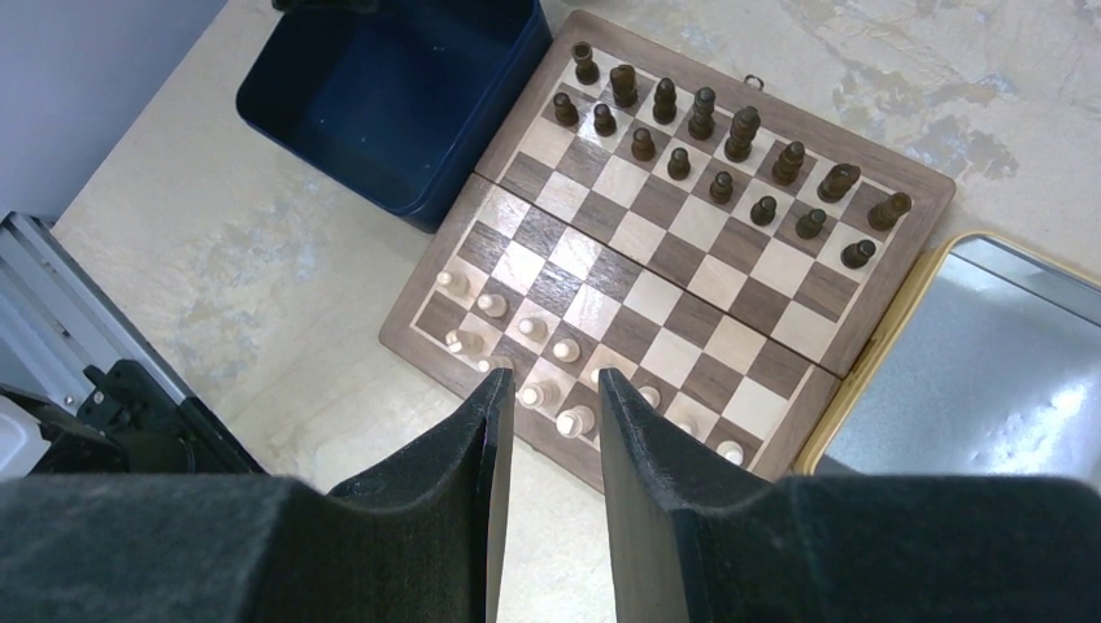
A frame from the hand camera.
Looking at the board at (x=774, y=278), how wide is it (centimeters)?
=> 14.0
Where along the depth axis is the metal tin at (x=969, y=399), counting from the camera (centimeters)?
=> 35.6
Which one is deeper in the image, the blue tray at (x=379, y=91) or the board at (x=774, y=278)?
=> blue tray
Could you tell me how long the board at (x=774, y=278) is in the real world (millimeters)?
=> 284
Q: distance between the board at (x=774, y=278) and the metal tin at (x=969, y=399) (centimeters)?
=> 14.6
